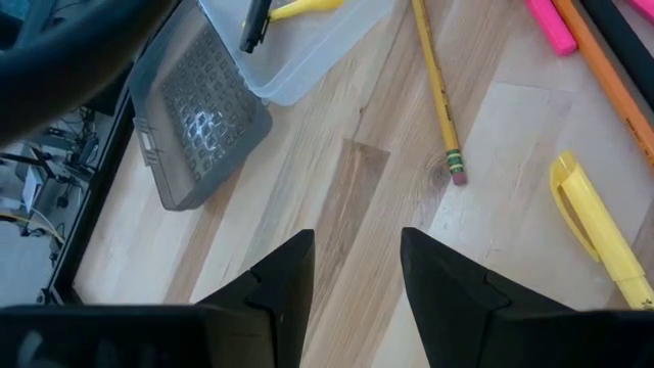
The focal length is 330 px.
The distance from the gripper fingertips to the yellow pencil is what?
11.1 centimetres
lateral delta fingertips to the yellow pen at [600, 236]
right by 11.3 centimetres
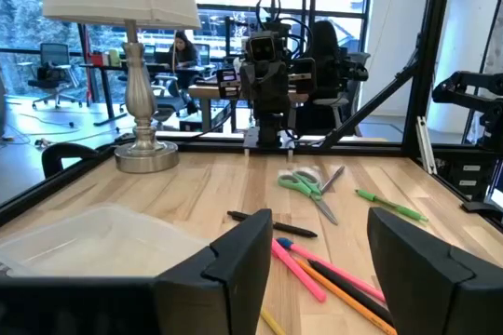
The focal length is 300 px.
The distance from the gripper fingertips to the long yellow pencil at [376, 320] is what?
23.0 centimetres
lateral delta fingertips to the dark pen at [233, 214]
left by 10.6 centimetres
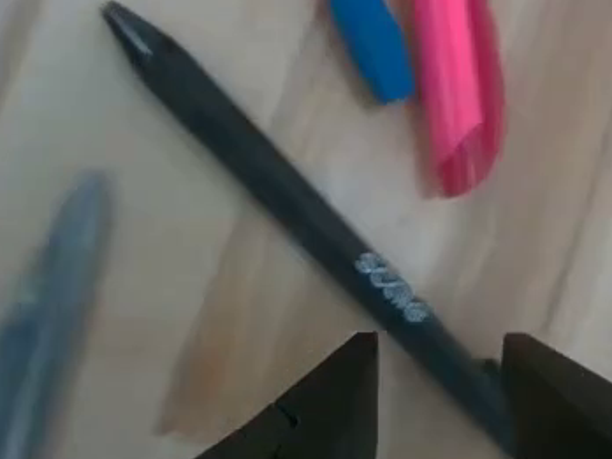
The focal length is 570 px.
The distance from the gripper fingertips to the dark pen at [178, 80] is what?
7.1 centimetres
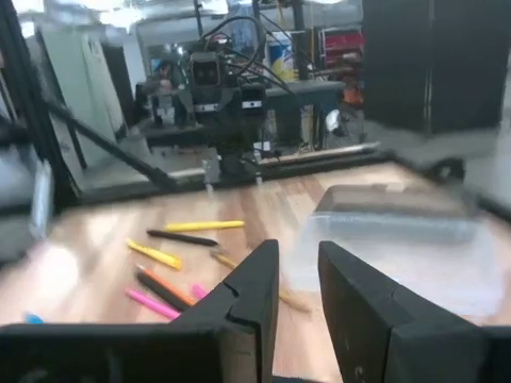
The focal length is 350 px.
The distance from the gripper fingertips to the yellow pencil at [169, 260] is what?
39.4 centimetres
